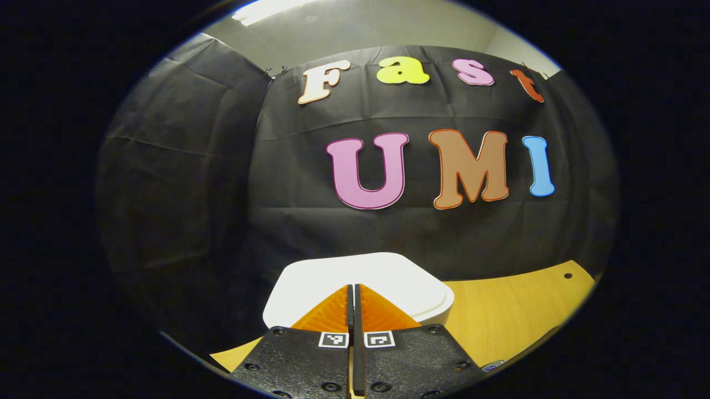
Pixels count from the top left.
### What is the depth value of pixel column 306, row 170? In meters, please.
0.706m

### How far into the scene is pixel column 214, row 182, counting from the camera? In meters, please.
0.492m

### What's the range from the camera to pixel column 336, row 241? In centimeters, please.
69.1cm

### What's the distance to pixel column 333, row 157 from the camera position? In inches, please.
25.9in

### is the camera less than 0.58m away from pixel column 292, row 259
no

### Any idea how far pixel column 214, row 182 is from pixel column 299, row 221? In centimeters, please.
40.0cm

